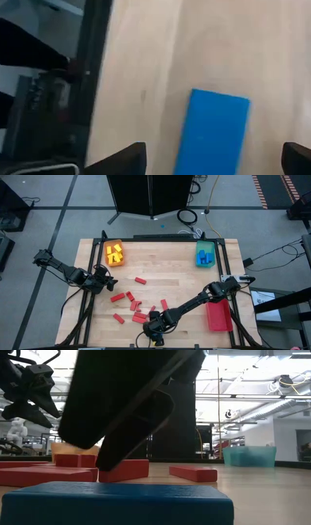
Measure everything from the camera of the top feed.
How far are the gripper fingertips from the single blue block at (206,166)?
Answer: 1.2 centimeters.
